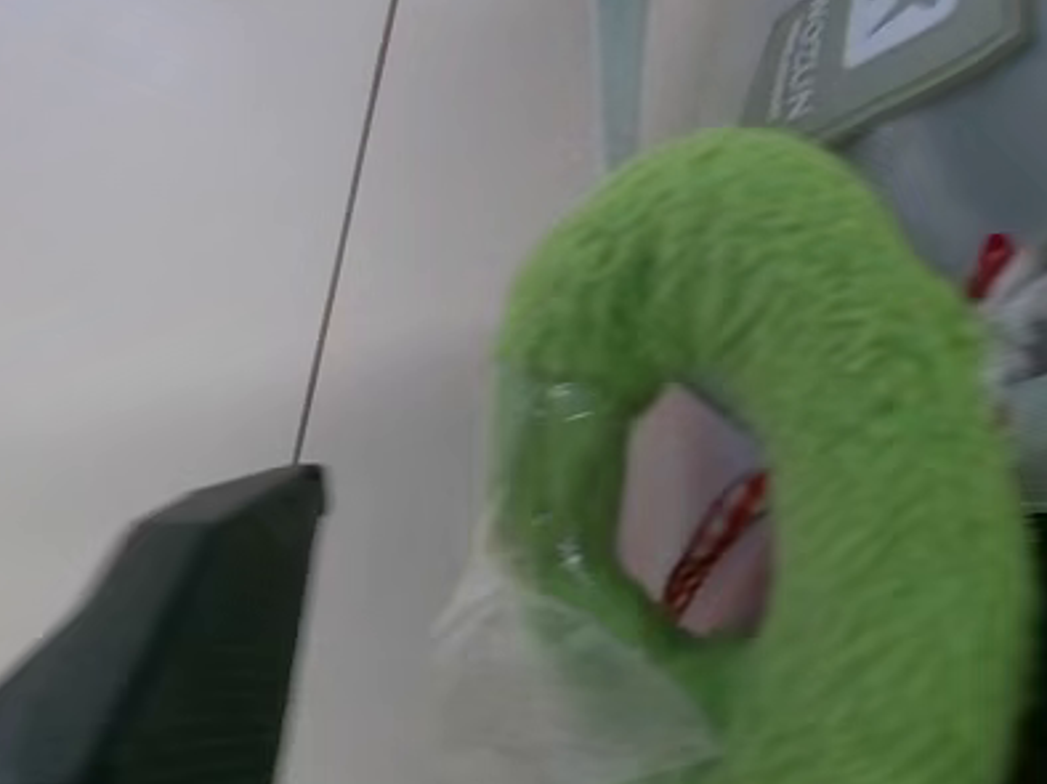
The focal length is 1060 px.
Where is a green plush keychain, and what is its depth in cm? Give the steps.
Location: (740, 272)
Endpoints: (594, 617), (999, 422)
Apparent span = √((999 - 594)² + (617 - 422)²) = 449 px
Physical span ≈ 3.6 cm
Distance from the camera = focal length × physical span / apparent span = 1060 × 3.6 / 449 = 8.5 cm
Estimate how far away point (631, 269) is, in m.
0.088
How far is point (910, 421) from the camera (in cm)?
7.5
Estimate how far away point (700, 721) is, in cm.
8.3
